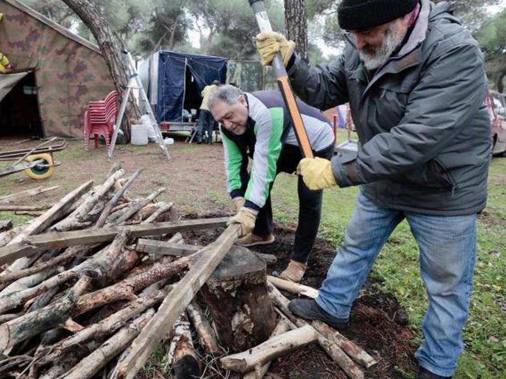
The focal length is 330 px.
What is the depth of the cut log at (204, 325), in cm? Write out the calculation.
Endpoints: (192, 301), (217, 355)
Actual size ≈ 34.4 cm
Apparent size = sqrt((217 - 192)^2 + (355 - 301)^2) = 60 px
Distance = focal length * actual size / apparent size = 330 * 34.4 / 60 = 189.2 cm
